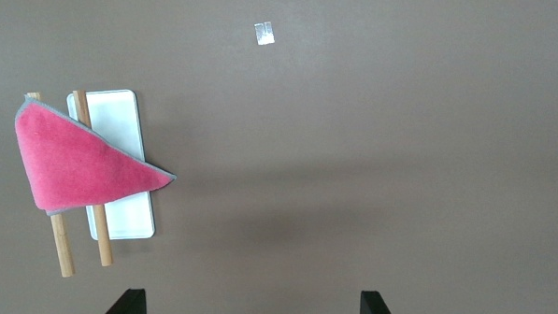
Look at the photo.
The gripper-frame move from the fingertips to the cloth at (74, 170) is 0.247 m to the left, 0.025 m up and 0.293 m forward.
